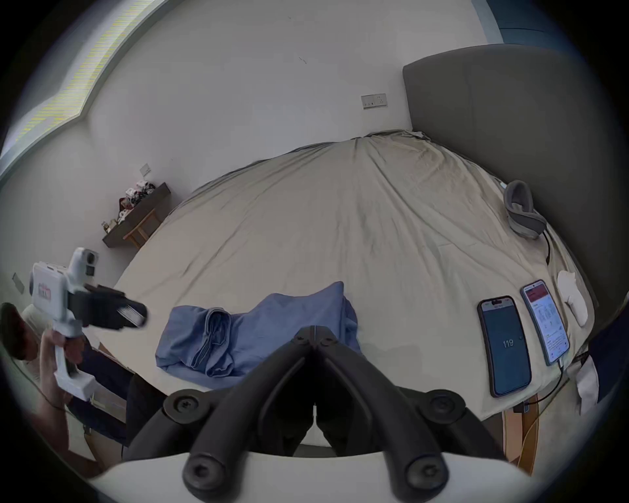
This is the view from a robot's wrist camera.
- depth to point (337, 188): 24.1 inches
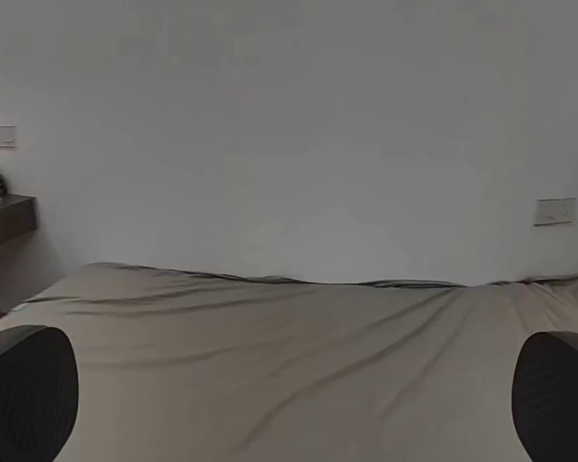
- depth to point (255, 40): 43.9 inches
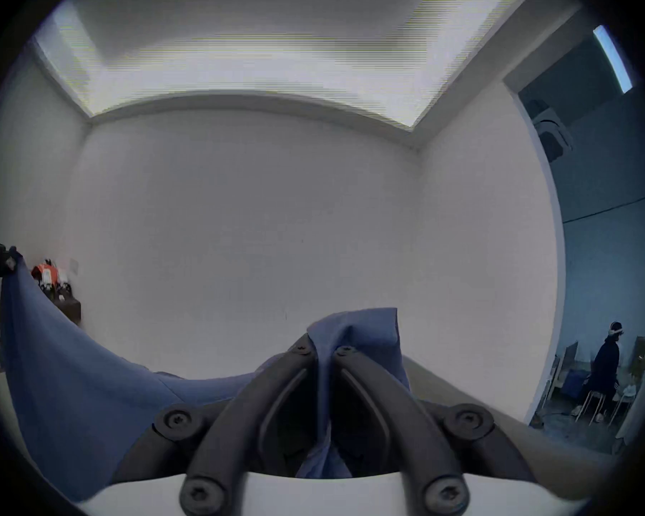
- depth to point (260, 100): 36.9 inches
